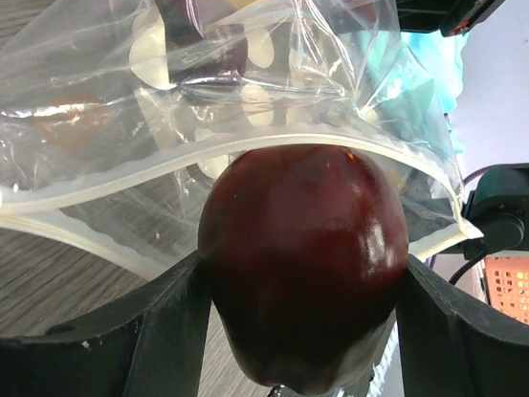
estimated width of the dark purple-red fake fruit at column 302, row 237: 62 mm
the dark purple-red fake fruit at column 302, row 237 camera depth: 105 mm
